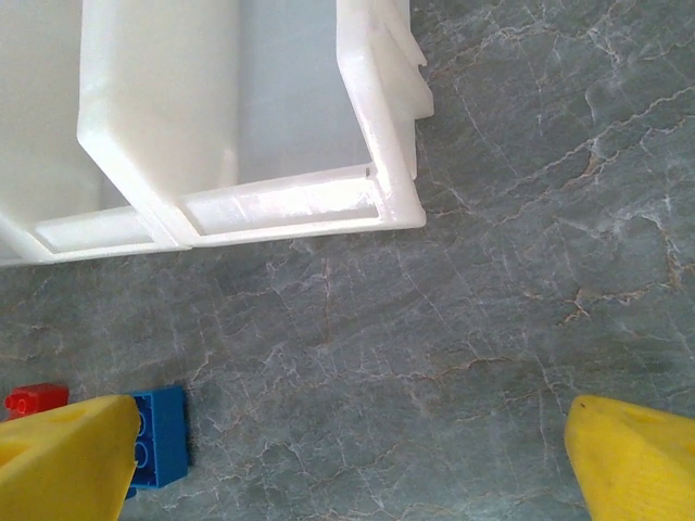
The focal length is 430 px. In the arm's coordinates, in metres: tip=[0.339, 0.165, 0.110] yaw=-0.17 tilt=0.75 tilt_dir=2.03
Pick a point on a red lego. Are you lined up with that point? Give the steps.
Red lego: at (27, 401)
Where the gripper would land, going straight down: (460, 368)
Offset right in the image ≈ -0.274 m
Offset up in the image ≈ -0.034 m
Image right, in the arm's axes = (cos(yaw), sin(yaw)) = (cos(-0.17), sin(-0.17)) = (0.986, -0.169)
Image up, in the arm's axes = (-sin(yaw), cos(yaw)) = (0.169, 0.986)
Move = offset right × image right + offset up × image up = -0.274 × (0.986, -0.169) + (-0.034) × (0.169, 0.986) = (-0.276, 0.013) m
Goal = tip + move = (0.339, 0.165) + (-0.276, 0.013) = (0.063, 0.178) m
Length of the move = √((-0.276)² + 0.013²) = 0.276 m
Lined up (within 0.02 m)? 0.276 ≥ 0.02, so no
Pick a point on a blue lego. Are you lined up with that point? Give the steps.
Blue lego: at (160, 445)
Where the gripper would land, going straight down: (460, 368)
Offset right in the image ≈ -0.151 m
Offset up in the image ≈ -0.045 m
Image right, in the arm's axes = (cos(yaw), sin(yaw)) = (cos(-0.17), sin(-0.17)) = (0.986, -0.169)
Image up, in the arm's axes = (-sin(yaw), cos(yaw)) = (0.169, 0.986)
Move = offset right × image right + offset up × image up = -0.151 × (0.986, -0.169) + (-0.045) × (0.169, 0.986) = (-0.156, -0.019) m
Goal = tip + move = (0.339, 0.165) + (-0.156, -0.019) = (0.183, 0.146) m
Length of the move = √((-0.156)² + (-0.019)²) = 0.157 m
Lined up (within 0.02 m)? 0.157 ≥ 0.02, so no
